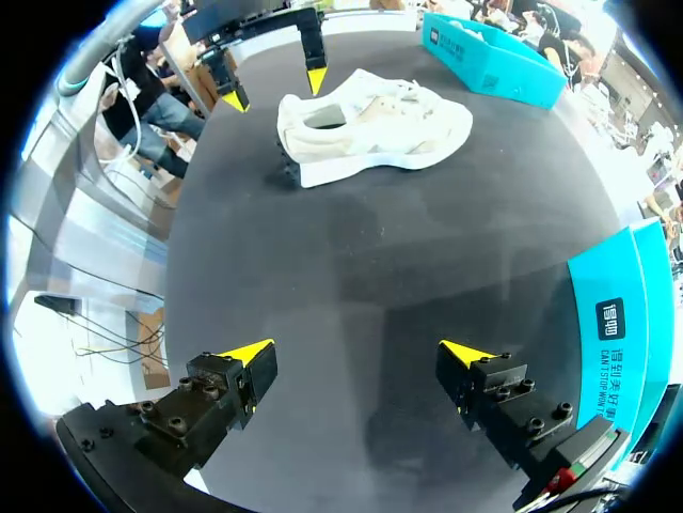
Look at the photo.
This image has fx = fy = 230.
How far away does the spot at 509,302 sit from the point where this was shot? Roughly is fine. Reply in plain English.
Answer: The camera is 232 mm from the spot at 509,302.
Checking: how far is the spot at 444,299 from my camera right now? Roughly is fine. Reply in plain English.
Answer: The camera is 242 mm from the spot at 444,299.
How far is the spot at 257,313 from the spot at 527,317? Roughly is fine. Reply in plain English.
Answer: About 345 mm.
